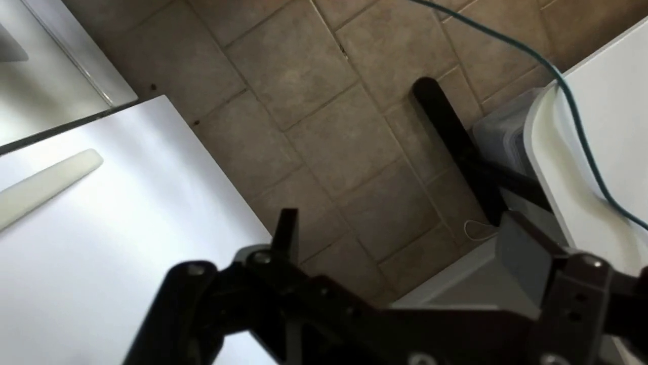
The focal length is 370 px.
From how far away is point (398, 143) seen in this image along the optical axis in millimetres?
1240

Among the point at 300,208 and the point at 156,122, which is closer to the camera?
the point at 156,122

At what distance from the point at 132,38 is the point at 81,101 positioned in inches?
14.29

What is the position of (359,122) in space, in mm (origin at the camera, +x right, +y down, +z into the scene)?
(105, -198, 1200)

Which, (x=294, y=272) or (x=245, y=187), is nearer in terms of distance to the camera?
(x=294, y=272)

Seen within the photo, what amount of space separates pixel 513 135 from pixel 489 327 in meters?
1.041

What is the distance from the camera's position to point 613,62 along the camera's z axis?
51.0 centimetres

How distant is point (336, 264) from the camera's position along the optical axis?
135.0 cm

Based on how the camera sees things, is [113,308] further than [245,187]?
No

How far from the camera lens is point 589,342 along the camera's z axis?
2.98 inches

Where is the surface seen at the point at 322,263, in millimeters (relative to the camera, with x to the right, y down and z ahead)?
(-18, 289, 1341)

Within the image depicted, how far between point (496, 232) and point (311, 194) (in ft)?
2.348

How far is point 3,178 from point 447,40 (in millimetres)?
1137

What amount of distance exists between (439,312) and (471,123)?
4.147ft

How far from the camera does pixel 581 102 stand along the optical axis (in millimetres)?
520

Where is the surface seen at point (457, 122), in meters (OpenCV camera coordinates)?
(0.423, -0.199, 1.206)

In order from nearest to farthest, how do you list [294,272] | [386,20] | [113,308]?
[294,272] → [113,308] → [386,20]

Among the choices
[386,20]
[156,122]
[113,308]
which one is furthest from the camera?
[386,20]

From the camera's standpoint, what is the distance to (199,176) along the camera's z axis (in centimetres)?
90.5

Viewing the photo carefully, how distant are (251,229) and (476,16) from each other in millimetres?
935

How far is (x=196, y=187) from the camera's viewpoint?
2.781 ft

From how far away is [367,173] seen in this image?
4.125 ft

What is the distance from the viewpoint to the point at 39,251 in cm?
37.0
